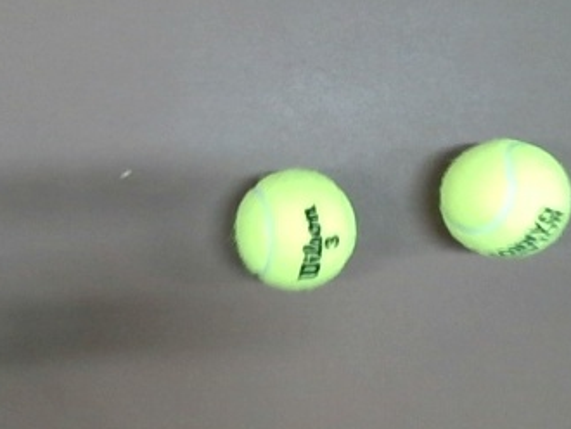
(1) How far does the spot at pixel x=284, y=139 lie from the point of view of this shot (cm)? Roughly is fine. Reply in plain English.
Solution: The camera is separated from the spot at pixel x=284, y=139 by 41 centimeters.
(2) The spot at pixel x=256, y=279 to the spot at pixel x=282, y=324, how far (cm)? Roughly is fine. Reply in plain English.
Solution: The actual distance between the spot at pixel x=256, y=279 and the spot at pixel x=282, y=324 is close to 3 centimeters.
(3) Need depth of the spot at pixel x=474, y=49 from the camera. Answer in cm. Roughly is fine. Reply in plain English.
Solution: The picture puts the spot at pixel x=474, y=49 at a depth of 42 centimeters.
